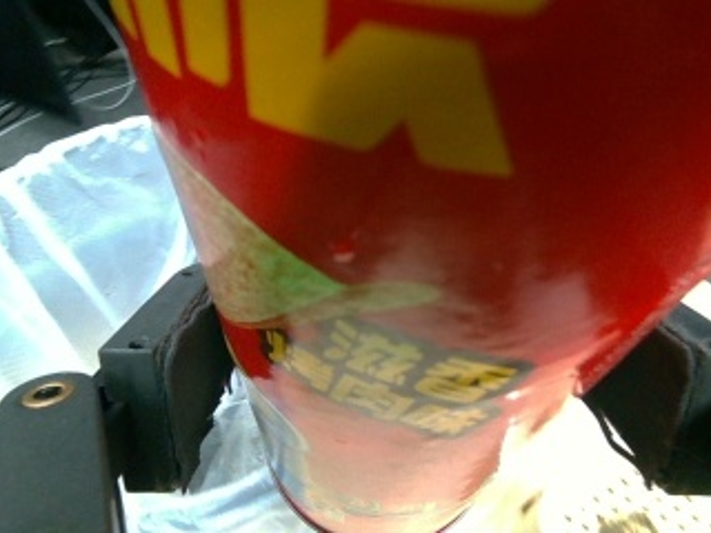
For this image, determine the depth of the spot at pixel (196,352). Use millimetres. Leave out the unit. 80
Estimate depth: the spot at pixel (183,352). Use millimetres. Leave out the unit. 76
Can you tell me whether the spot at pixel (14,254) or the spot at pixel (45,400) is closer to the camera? spot at pixel (45,400)
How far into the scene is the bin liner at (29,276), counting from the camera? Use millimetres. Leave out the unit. 267
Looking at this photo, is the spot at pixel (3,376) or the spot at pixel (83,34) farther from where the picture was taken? spot at pixel (83,34)
